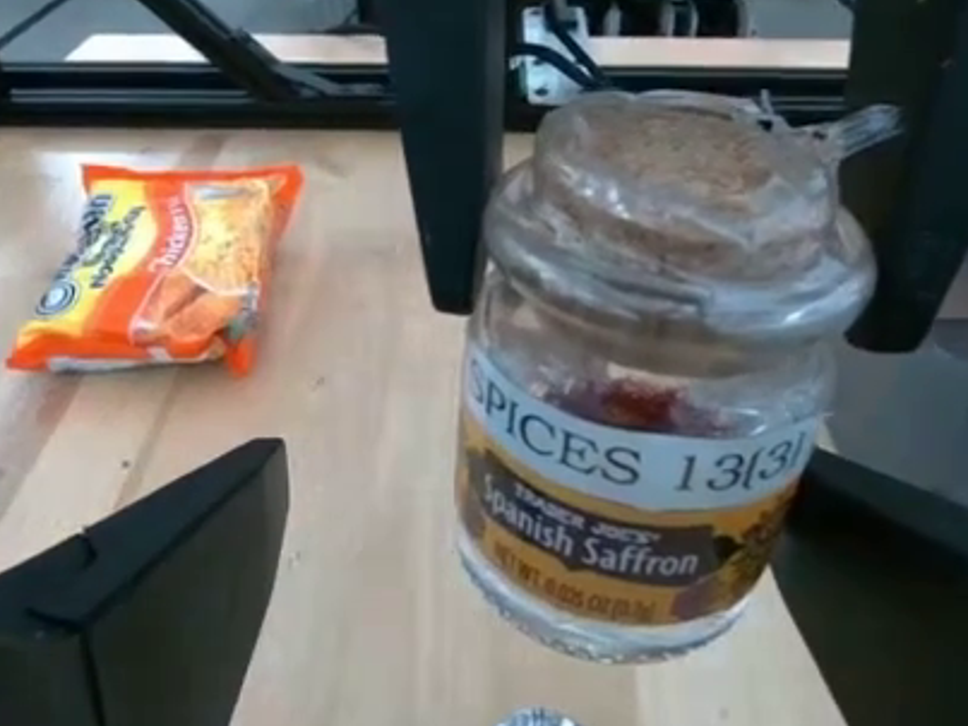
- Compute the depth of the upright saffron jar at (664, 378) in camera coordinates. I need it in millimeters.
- 71 mm
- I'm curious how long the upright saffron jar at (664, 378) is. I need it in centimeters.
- 6.3 cm
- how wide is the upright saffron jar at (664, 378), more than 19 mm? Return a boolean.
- True
